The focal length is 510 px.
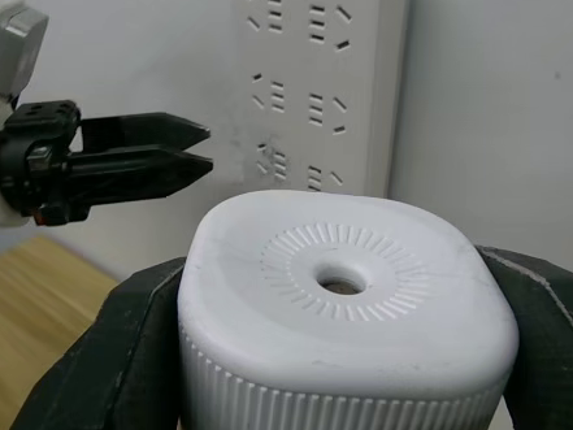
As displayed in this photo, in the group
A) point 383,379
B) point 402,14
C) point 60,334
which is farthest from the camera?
point 60,334

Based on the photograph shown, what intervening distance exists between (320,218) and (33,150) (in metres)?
0.20

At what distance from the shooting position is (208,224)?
10.1 cm

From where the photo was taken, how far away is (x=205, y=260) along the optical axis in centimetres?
8.7

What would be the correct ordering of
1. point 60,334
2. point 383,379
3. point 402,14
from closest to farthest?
point 383,379 < point 402,14 < point 60,334

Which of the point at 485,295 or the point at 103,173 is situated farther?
the point at 103,173

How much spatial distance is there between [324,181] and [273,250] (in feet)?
0.66

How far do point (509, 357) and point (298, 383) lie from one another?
3.3 cm

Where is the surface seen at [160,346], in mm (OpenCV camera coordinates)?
(-19, 20, 76)

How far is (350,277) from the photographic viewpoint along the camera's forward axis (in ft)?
0.31

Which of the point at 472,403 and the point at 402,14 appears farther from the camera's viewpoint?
the point at 402,14

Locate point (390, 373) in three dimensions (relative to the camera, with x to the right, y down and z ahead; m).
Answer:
(0.014, 0.021, 0.067)

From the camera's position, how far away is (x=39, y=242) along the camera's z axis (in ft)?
2.10

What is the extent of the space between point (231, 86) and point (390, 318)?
11.02 inches

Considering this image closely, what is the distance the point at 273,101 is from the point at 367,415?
0.777ft

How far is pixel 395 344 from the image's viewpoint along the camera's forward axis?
0.07m

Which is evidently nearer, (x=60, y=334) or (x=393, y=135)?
(x=393, y=135)

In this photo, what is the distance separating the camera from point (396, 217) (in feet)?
0.36

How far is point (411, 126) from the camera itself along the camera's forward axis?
273mm

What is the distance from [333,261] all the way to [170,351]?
34 mm

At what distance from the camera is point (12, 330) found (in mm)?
510

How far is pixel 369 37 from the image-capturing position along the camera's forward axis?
22.9 centimetres

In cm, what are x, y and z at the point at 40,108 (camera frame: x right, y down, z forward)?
(-13.3, -5.7, 27.2)
